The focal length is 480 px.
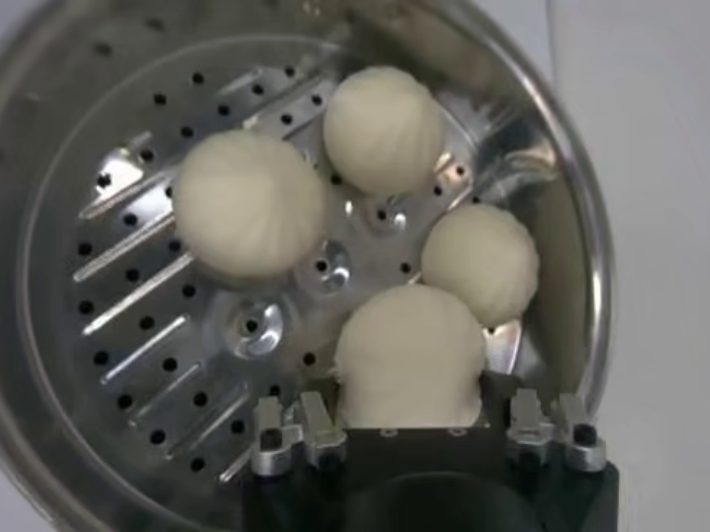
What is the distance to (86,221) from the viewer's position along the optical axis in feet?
0.79

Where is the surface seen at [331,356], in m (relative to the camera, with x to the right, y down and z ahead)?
(-0.012, 0.050, 0.266)

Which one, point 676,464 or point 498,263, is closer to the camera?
point 498,263

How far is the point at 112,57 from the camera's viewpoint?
242 millimetres

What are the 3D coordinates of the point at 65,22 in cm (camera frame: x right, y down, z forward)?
(-11.4, -9.6, 19.8)

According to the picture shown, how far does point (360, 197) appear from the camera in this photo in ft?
0.95

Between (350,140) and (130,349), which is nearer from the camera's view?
(130,349)

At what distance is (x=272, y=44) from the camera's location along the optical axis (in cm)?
28.9

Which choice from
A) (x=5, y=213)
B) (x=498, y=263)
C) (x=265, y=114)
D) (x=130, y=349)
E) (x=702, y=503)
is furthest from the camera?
(x=702, y=503)

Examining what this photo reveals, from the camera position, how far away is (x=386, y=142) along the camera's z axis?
0.26 m

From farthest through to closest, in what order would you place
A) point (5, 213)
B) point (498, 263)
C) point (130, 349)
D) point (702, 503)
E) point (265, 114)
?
point (702, 503) → point (265, 114) → point (498, 263) → point (130, 349) → point (5, 213)

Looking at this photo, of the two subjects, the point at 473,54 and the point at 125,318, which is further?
the point at 473,54

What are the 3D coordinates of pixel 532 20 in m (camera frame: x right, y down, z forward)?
(0.222, -0.305, 0.580)

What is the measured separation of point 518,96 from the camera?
27.5cm

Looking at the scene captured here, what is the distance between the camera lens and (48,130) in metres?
0.23

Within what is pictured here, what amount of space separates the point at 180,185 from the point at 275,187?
1.68 inches

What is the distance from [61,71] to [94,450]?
165mm

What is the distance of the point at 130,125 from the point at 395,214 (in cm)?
15.2

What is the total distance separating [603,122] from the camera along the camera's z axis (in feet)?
1.69

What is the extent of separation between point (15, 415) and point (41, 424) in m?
0.03

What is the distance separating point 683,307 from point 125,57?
1.535ft

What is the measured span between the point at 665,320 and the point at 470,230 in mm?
281

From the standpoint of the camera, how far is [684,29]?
43.9 centimetres
